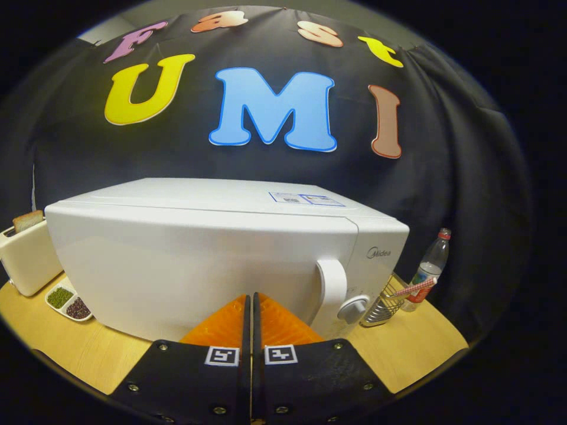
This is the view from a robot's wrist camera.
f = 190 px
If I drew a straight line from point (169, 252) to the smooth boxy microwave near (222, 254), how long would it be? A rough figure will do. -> 4 centimetres.
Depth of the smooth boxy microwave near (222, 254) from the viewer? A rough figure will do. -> 12 centimetres.
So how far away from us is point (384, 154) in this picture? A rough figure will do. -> 52 centimetres.
